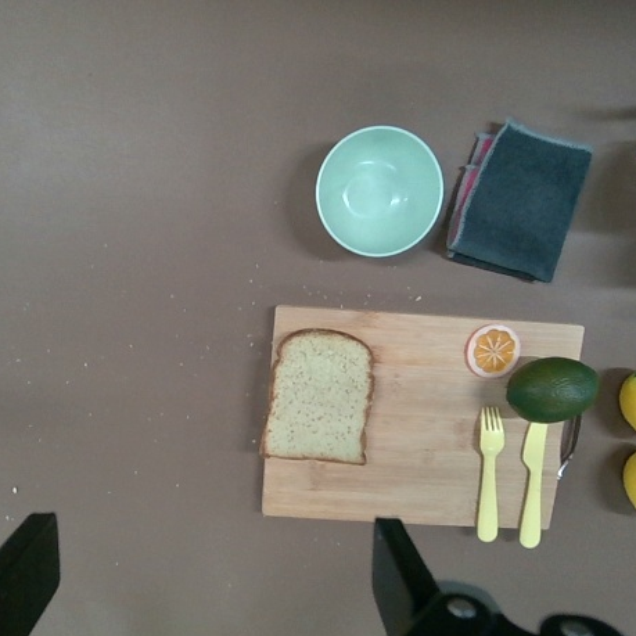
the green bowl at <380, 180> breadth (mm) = 117
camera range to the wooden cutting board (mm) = 593
